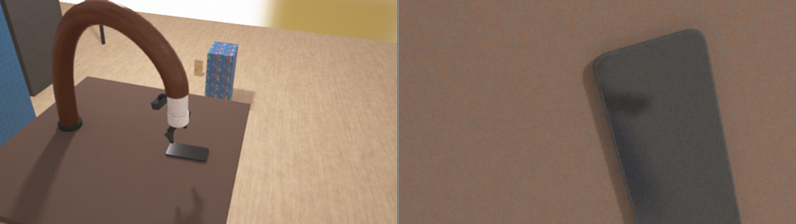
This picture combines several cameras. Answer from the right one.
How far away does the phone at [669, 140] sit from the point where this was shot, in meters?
0.212 meters
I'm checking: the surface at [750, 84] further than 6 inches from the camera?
yes
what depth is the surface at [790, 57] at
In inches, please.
8.4 inches
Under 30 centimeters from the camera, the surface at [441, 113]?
yes
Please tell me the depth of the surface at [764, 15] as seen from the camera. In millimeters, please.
208 millimeters
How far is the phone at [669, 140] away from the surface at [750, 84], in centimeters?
6.4 centimeters
